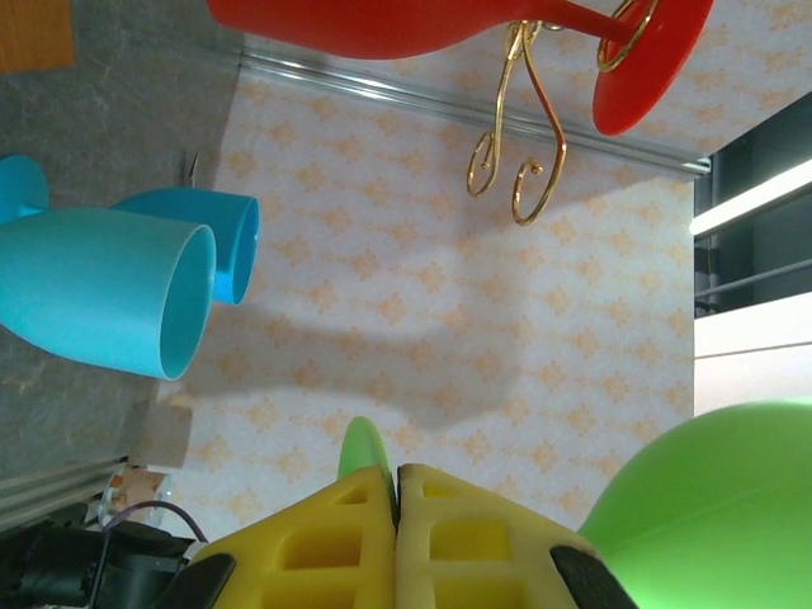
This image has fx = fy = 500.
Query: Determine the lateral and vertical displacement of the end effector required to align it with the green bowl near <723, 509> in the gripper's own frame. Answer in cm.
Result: right 7.7 centimeters, down 2.4 centimeters
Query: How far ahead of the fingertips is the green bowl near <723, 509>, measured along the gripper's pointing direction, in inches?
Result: 0.7 inches
